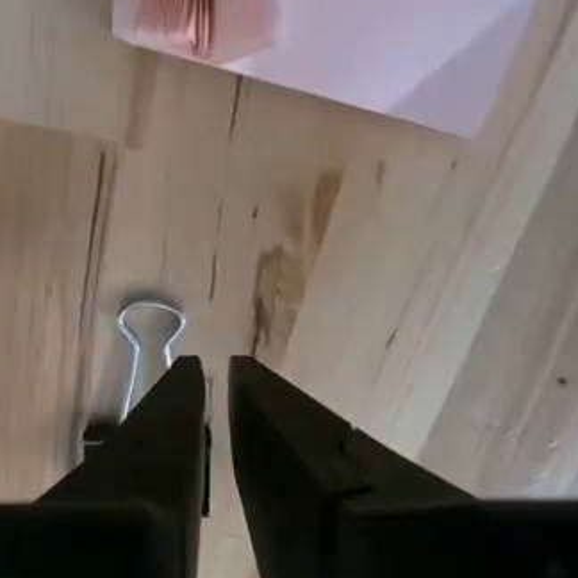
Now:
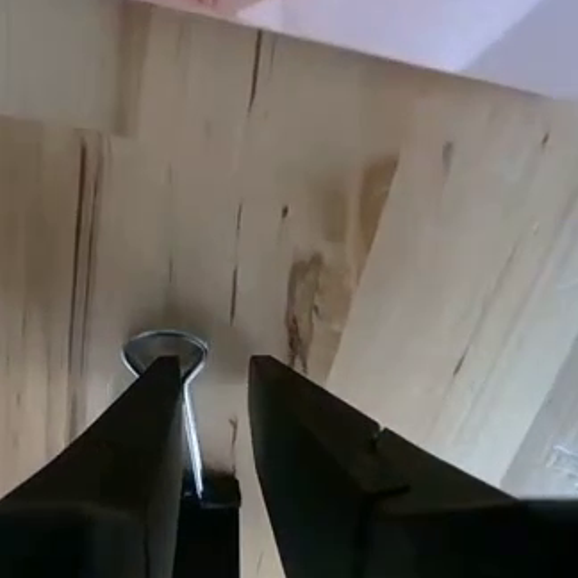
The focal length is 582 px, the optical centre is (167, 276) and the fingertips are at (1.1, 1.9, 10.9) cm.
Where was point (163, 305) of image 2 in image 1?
[157, 282]
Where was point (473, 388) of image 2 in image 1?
[403, 358]
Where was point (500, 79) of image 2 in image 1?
[415, 119]
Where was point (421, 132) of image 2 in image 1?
[361, 156]
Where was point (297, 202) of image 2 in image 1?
[264, 205]
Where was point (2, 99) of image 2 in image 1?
[43, 115]
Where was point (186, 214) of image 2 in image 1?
[178, 211]
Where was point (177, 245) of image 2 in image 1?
[170, 234]
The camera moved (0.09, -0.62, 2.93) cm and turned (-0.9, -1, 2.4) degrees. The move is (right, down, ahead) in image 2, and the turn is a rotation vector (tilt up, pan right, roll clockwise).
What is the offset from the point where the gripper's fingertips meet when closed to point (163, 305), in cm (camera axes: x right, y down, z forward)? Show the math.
In image 1: (157, 282)
Lens distortion: small
With the camera's turn undone = (157, 282) rotated by (0.9, 1, -2.4) degrees = (167, 273)
Disparity in y = 273 - 305 = -32 px
Pixels from centre = 273 - 276 = -3 px
Depth = (focal length × move down - pixels from centre × move ahead) / disparity = (582 × (-0.62) - (-3) × 2.93) / (-32) = (-360.84 - (-8.79)) / (-32) = -352.05 / (-32) = 11.0 cm
Right of the camera = (x - centre x) × depth / focal length = (163 - 167) × 11.0 / 582 = -0.1 cm
Down from the camera = (y - centre y) × depth / focal length = (305 - 276) × 11.0 / 582 = 0.5 cm
Offset = (right, down, depth) - fingertips = (-0.1, 0.5, 11.0) - (1.1, 1.9, 10.9) = (-1.2, -1.4, 0.1) cm
Would the fingertips close on that exact spot? maybe
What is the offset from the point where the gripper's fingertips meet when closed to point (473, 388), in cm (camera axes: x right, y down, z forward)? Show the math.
In image 1: (403, 358)
Lens distortion: small
With the camera's turn undone = (403, 358) rotated by (0.9, 1, -2.4) degrees = (417, 339)
Disparity in x = 417 - 473 = -56 px
Pixels from centre = 417 - 167 = 250 px
Depth = (focal length × move right - pixels from centre × move ahead) / disparity = (582 × 0.09 - 250 × 2.93) / (-56) = (52.38 - 732.5) / (-56) = -680.12 / (-56) = 12.1 cm
Right of the camera = (x - centre x) × depth / focal length = (473 - 167) × 12.1 / 582 = 6.4 cm
Down from the camera = (y - centre y) × depth / focal length = (388 - 276) × 12.1 / 582 = 2.3 cm
Offset = (right, down, depth) - fingertips = (6.4, 2.3, 12.1) - (1.1, 1.9, 10.9) = (5.3, 0.4, 1.2) cm
Would the fingertips close on that exact spot? no
